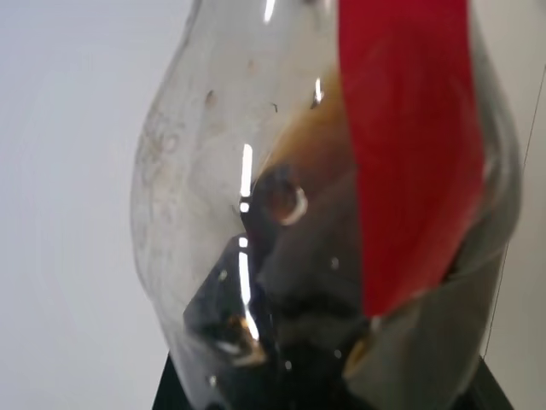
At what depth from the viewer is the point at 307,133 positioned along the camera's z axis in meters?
0.20

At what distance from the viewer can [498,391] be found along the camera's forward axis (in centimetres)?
7.1

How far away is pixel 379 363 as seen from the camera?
0.208ft

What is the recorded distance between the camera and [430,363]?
0.07 metres

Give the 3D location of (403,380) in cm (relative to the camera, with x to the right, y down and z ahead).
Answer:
(2.5, 3.3, 6.3)

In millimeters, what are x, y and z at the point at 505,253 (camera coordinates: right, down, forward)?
(158, 31, 227)

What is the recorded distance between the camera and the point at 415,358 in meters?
0.07

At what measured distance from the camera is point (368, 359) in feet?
0.21

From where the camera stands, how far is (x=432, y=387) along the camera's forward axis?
0.213 ft

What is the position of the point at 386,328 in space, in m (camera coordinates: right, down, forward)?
(0.022, 0.023, 0.066)

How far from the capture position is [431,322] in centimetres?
7.2

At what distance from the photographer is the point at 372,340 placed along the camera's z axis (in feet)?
0.21
